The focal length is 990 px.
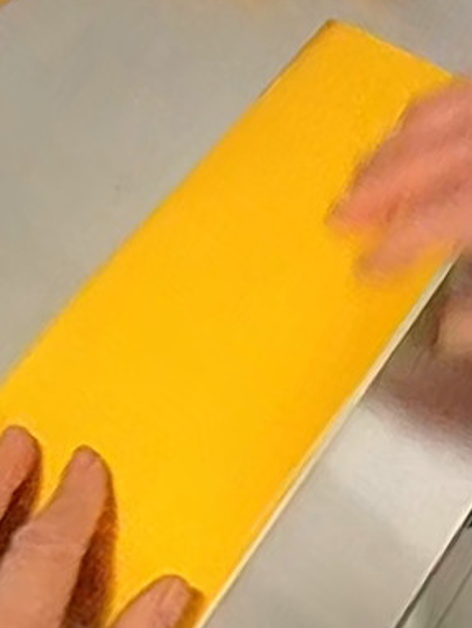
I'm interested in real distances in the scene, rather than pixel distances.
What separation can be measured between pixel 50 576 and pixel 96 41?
283 millimetres

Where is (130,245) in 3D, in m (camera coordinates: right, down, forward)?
(-0.044, -0.029, 0.425)

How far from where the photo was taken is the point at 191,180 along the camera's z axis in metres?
0.421

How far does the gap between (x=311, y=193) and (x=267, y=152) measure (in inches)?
1.03

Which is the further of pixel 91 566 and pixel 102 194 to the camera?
pixel 102 194

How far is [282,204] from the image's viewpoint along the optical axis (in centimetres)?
42.5

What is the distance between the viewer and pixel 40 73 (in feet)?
1.567

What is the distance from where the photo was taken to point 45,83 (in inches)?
18.86

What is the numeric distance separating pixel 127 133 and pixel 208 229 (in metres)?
0.100

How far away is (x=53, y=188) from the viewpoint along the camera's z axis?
1.568 feet

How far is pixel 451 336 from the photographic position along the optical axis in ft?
1.011

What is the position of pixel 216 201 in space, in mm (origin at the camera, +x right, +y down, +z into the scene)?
(-8, -48, 424)

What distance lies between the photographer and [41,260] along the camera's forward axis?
0.464 meters

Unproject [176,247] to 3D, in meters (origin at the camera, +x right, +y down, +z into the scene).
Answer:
(-0.025, -0.029, 0.428)

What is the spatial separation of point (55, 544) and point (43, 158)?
0.745 ft

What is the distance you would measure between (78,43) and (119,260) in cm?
12.9

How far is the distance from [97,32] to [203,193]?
12.3 centimetres

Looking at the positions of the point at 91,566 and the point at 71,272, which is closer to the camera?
the point at 91,566

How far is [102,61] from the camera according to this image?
1.614 ft

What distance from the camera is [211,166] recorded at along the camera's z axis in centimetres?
42.0

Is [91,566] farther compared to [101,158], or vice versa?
[101,158]
